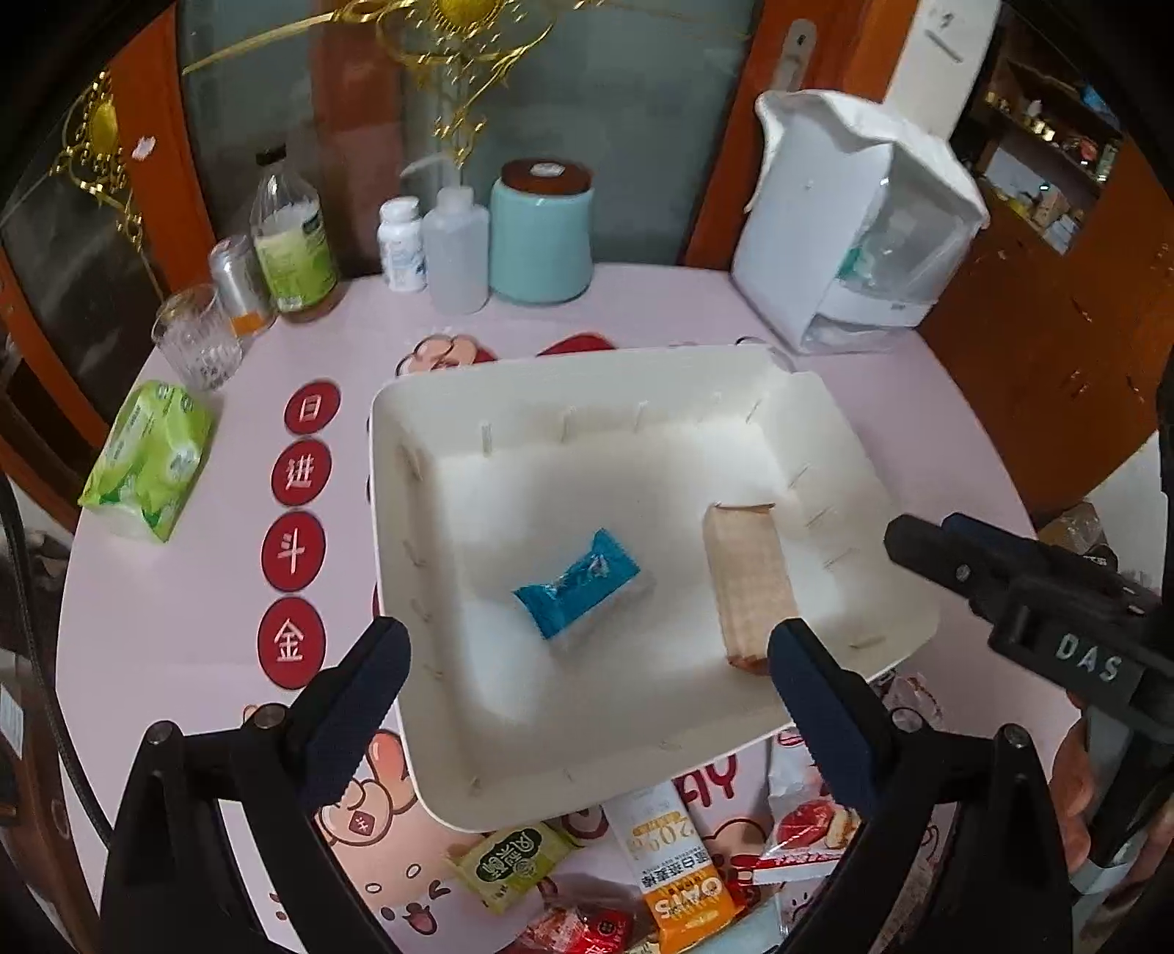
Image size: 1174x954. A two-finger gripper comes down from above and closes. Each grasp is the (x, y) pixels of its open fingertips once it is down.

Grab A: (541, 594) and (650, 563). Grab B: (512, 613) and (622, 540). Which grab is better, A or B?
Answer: B

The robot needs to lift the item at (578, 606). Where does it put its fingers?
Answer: [[555, 563], [608, 621]]

